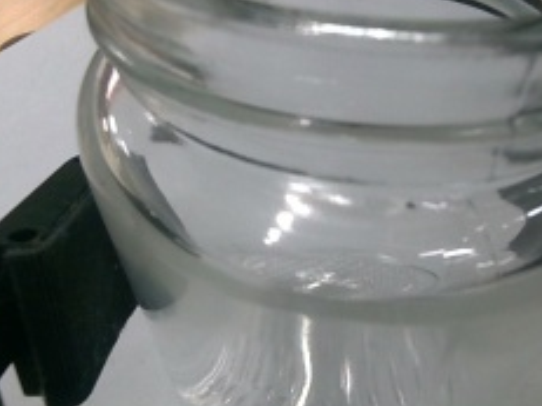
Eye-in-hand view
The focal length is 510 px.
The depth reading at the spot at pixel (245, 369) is 8.4 cm.
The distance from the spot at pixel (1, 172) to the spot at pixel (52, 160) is 2.3 cm.
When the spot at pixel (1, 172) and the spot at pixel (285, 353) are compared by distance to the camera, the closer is the spot at pixel (285, 353).
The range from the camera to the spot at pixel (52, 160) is 25.8 cm.
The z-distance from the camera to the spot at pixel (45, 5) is 40.3 cm.
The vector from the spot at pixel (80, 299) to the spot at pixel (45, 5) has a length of 38.8 cm.
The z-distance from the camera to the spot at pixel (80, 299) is 8.1 cm.
